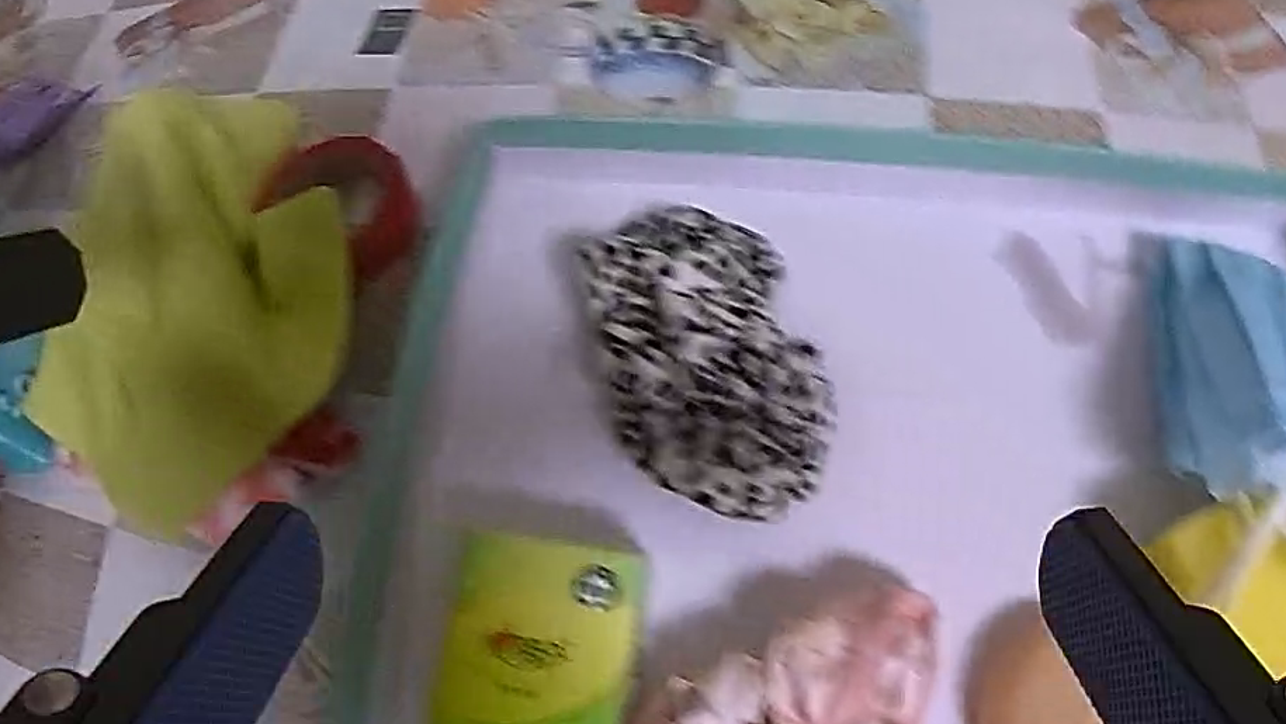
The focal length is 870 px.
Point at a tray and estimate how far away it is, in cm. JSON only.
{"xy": [405, 530], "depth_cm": 23.0}
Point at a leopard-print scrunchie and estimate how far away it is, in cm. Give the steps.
Location: (700, 360)
Endpoints: (605, 399), (797, 335)
Size in pixels = √((797 - 605)² + (399 - 335)²) = 202 px
Actual size ≈ 5.4 cm
Distance from the camera = focal length × actual size / size in pixels = 870 × 5.4 / 202 = 23.3 cm
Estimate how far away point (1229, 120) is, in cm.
27.9
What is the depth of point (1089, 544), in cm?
8.9
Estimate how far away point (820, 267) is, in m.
0.264
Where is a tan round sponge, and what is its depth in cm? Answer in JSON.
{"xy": [1044, 712], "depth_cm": 18.0}
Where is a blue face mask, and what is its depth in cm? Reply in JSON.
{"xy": [1248, 360], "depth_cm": 19.2}
